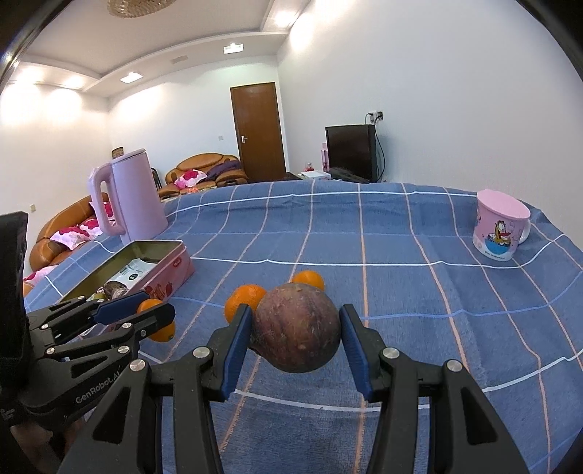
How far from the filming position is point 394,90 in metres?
1.105

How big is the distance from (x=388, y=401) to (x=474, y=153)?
1213 millimetres

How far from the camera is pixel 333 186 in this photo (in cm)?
40.8

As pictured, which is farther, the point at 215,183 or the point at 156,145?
the point at 156,145

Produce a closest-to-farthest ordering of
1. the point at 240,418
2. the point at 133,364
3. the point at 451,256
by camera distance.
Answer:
the point at 133,364 → the point at 240,418 → the point at 451,256

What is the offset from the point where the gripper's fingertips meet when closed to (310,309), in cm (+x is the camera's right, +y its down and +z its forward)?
(0.7, -1.0, -2.8)

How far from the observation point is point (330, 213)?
394mm

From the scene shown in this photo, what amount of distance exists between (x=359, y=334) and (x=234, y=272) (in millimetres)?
233

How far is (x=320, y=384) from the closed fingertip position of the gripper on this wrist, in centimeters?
7.0

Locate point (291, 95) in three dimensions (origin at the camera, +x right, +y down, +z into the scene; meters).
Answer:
(-0.038, -2.564, 3.044)

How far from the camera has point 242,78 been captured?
10.752ft

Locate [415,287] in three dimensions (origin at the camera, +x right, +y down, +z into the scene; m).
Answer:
(0.136, 0.041, 0.222)

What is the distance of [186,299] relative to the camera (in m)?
0.254

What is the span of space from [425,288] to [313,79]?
9.522 ft

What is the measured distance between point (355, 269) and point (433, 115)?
1236 millimetres

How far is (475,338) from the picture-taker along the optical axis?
144 millimetres

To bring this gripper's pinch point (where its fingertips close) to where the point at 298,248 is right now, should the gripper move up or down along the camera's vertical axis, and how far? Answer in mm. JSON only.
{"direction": "up", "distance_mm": 41}

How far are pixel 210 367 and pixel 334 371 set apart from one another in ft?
0.389

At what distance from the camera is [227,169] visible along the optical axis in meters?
3.367

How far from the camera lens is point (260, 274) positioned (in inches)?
11.21

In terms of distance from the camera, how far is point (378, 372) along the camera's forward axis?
0.067 m

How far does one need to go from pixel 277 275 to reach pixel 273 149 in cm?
436.3

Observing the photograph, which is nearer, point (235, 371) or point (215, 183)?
point (235, 371)

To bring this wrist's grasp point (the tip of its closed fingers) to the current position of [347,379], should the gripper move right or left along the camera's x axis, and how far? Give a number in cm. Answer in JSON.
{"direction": "right", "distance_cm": 4.0}

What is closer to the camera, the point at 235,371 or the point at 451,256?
the point at 235,371

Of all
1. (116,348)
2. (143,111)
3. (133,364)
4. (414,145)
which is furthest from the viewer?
(143,111)

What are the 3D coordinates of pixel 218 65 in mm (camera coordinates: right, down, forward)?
(-1450, -3568, 2999)
